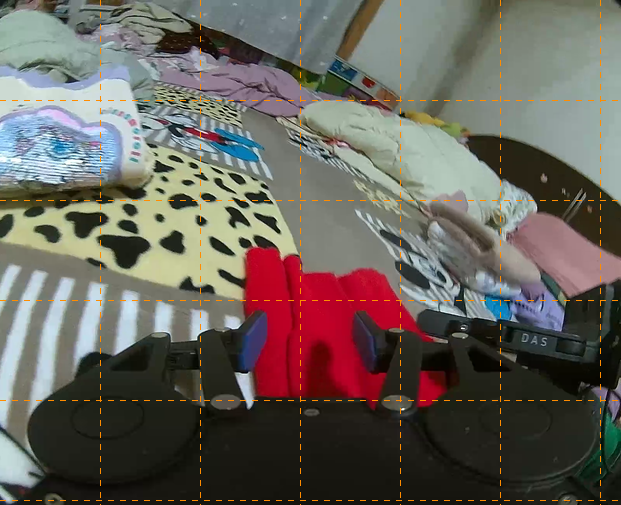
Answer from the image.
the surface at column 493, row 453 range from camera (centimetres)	3.8
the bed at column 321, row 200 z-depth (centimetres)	47.9
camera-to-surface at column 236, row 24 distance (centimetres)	105.1
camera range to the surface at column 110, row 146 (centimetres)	18.8
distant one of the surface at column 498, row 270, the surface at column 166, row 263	surface at column 498, row 270
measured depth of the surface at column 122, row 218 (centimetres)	20.7
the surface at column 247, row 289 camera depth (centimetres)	21.6
